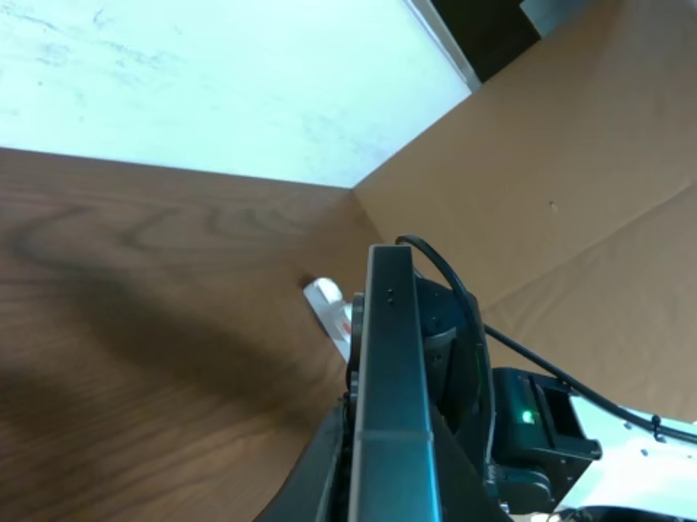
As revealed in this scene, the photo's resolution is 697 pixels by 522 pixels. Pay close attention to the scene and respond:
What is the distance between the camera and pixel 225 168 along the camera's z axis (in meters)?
0.73

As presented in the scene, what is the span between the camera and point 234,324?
568 millimetres

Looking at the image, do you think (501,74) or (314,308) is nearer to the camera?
(314,308)

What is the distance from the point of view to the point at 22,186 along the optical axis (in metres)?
0.46

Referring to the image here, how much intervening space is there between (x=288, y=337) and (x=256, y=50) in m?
0.35

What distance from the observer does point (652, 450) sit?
273 mm

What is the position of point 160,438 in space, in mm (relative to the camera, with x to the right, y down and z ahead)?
(-157, 150, 414)

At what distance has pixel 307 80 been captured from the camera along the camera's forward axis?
0.63 metres

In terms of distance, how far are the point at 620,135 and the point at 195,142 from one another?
75.8 cm

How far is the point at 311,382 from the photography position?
616 millimetres

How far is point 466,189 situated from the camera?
1019 millimetres

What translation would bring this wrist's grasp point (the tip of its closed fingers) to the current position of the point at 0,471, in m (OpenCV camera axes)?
(-0.227, 0.099, 0.225)

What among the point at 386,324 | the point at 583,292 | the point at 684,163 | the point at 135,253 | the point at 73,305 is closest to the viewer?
the point at 386,324

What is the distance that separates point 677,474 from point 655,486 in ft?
0.05

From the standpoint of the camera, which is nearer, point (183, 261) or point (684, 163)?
point (183, 261)

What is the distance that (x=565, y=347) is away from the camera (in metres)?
0.94

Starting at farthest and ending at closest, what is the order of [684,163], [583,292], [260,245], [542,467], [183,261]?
[583,292] → [684,163] → [260,245] → [183,261] → [542,467]

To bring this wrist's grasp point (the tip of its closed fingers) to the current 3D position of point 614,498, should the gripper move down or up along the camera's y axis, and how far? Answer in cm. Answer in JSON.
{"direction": "down", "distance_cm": 11.4}

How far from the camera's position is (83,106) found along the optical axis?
1.538 feet

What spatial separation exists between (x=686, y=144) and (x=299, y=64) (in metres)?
0.71

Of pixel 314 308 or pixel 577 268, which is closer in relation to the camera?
pixel 314 308

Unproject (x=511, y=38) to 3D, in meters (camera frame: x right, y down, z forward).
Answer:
(0.327, -0.447, 0.912)

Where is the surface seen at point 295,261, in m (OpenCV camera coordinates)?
(-0.081, 0.001, 0.760)

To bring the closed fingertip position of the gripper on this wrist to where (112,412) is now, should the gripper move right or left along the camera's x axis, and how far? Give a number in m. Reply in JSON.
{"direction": "left", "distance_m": 0.196}

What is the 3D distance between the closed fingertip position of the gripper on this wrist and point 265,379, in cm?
48.1

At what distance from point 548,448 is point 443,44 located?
2.212 feet

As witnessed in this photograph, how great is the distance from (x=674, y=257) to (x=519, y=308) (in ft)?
1.03
